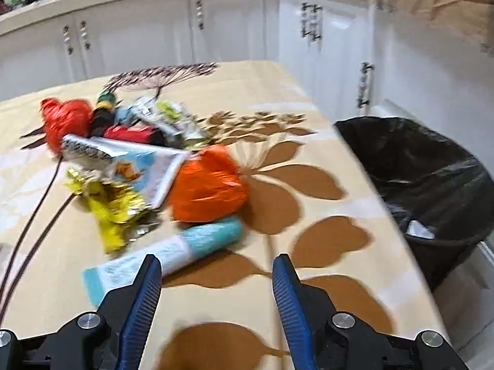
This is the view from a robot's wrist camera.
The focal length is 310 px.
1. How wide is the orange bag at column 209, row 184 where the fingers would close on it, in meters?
approx. 0.047 m
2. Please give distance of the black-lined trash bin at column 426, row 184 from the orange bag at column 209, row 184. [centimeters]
approx. 40.5 cm
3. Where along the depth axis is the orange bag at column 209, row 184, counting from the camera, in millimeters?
approx. 164 mm
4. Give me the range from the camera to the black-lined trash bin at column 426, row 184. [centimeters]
approx. 40.0 cm
